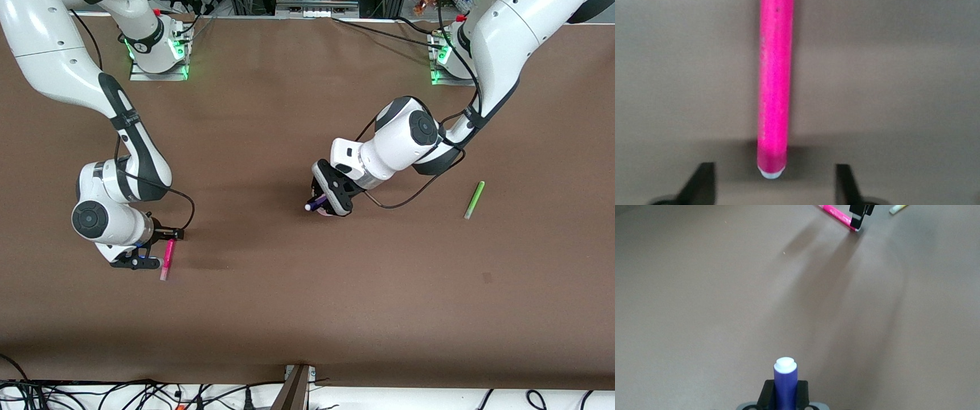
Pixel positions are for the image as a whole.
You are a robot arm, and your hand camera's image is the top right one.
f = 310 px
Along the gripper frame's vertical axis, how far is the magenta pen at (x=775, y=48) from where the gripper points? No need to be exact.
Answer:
70 mm up
